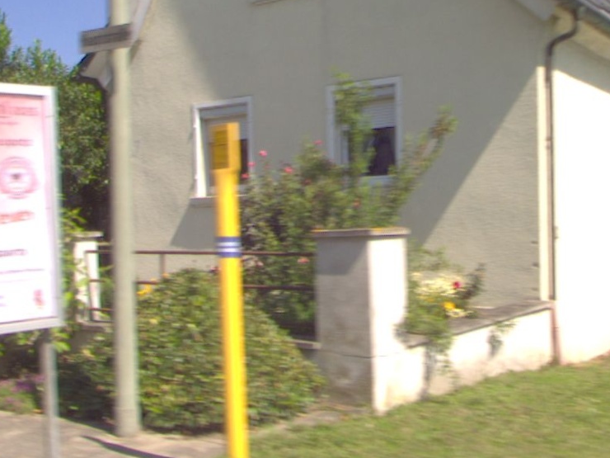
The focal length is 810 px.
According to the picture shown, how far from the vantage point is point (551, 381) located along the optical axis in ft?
26.8

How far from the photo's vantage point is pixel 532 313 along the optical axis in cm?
899

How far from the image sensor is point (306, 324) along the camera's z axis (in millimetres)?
6929

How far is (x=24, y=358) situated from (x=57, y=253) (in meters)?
4.84

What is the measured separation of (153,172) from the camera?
13.7 m

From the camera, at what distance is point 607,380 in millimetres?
8670

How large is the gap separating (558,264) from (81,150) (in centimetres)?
1121

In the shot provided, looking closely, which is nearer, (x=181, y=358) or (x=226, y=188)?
(x=181, y=358)

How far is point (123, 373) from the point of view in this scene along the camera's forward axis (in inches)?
222

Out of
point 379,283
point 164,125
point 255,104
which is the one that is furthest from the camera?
point 164,125

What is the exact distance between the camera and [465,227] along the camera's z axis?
1031cm

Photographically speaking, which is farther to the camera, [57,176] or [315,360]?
[315,360]

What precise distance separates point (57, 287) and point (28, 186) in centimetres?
56

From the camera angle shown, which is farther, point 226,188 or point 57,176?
point 226,188

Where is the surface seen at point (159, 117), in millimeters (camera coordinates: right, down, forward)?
(-2382, -1773, 13534)

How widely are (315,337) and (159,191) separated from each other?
720 centimetres

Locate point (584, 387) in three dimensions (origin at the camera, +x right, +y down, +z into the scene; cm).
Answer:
(279, 152, 793)

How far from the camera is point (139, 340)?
20.2ft

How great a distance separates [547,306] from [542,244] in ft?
2.46

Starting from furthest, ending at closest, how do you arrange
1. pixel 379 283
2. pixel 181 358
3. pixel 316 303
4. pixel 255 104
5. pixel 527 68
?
pixel 255 104 > pixel 527 68 > pixel 316 303 > pixel 379 283 > pixel 181 358

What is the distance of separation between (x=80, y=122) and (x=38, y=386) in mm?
11132

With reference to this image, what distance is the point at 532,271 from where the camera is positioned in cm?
980

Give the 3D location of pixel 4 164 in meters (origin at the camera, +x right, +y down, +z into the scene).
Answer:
(-1.58, -0.33, 4.38)
